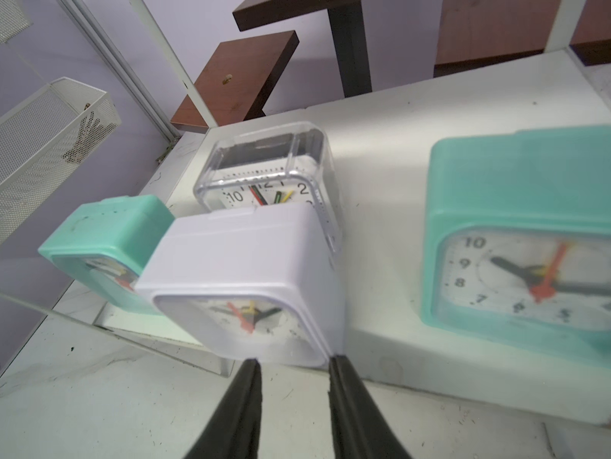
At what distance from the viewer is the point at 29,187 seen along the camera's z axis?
37.2cm

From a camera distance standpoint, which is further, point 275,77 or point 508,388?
point 275,77

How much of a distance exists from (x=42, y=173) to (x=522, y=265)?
582mm

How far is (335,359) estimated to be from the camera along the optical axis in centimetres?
9.6

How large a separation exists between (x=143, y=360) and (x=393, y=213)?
365 mm

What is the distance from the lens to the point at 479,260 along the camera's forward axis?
0.07 meters

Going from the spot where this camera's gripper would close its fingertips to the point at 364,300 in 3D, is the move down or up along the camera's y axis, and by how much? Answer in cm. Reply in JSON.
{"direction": "up", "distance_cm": 1.9}

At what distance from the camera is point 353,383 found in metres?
0.08

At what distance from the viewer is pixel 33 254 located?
48.0 cm

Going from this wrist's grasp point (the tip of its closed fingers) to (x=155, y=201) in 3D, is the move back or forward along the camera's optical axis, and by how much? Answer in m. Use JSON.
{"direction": "forward", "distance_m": 0.019}

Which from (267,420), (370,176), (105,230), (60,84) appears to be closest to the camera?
(105,230)

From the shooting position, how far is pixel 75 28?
1.694ft

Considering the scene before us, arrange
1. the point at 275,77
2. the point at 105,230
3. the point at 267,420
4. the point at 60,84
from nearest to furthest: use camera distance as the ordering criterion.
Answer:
1. the point at 105,230
2. the point at 267,420
3. the point at 275,77
4. the point at 60,84

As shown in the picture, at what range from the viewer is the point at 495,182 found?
0.06 meters

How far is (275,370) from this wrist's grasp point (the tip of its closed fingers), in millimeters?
203

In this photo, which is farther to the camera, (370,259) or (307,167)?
(370,259)

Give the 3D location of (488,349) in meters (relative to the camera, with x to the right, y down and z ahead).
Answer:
(0.066, 0.040, 0.098)

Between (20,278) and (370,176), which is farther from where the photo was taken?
(20,278)

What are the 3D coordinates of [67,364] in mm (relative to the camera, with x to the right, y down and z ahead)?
(-354, 187, 367)

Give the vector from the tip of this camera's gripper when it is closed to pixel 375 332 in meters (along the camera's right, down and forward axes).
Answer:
(0.034, -0.008, 0.015)

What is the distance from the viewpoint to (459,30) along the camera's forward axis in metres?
0.22

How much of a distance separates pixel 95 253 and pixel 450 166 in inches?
5.33

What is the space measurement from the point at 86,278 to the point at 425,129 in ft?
0.71

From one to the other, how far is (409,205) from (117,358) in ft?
1.37

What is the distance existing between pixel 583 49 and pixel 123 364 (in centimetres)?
53.2

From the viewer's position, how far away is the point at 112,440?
28.6 centimetres

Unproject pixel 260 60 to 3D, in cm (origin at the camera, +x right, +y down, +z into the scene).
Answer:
(-5.9, -20.2, 32.3)
